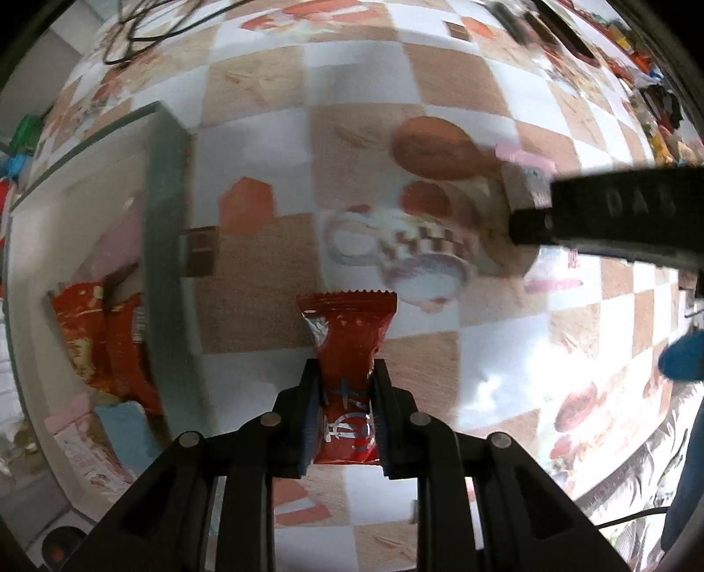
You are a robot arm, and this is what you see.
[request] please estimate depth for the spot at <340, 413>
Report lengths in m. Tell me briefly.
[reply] That's 0.104 m.
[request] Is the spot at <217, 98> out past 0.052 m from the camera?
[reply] yes
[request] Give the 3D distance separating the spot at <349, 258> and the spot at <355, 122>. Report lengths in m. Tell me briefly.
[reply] Close to 0.084 m.
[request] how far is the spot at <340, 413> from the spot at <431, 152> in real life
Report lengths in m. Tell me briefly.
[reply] They're about 0.148 m apart.
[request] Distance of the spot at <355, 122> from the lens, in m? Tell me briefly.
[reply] Maybe 0.136 m.
